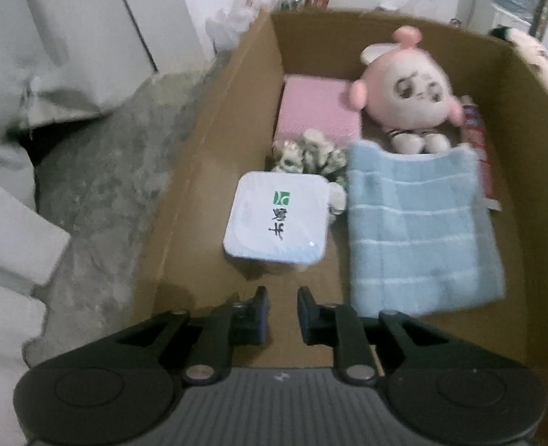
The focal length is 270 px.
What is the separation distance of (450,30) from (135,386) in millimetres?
328

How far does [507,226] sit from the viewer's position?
7.03 inches

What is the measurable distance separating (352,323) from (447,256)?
13.0cm

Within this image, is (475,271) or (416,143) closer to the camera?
(475,271)

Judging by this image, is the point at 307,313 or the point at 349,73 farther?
the point at 349,73

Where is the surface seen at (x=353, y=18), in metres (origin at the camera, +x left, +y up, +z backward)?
(-0.075, 0.198, -0.200)

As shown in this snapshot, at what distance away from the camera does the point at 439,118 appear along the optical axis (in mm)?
200

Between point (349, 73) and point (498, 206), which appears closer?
point (498, 206)

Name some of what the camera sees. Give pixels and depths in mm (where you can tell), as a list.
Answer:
- open brown cardboard box [219,133]
- mottled grey floor [96,184]
- red tube [477,140]: 210 mm

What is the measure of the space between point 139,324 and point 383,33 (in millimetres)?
295

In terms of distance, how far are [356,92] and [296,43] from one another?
0.090 meters

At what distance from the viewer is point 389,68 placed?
19.1cm

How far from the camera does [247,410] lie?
1.80 inches

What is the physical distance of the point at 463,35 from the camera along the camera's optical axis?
0.562 ft

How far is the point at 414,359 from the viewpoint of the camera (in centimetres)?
5.9

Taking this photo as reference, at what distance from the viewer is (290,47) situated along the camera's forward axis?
0.247m

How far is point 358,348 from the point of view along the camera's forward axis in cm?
6.8

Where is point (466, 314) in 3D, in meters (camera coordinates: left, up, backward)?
(-0.145, -0.068, -0.160)
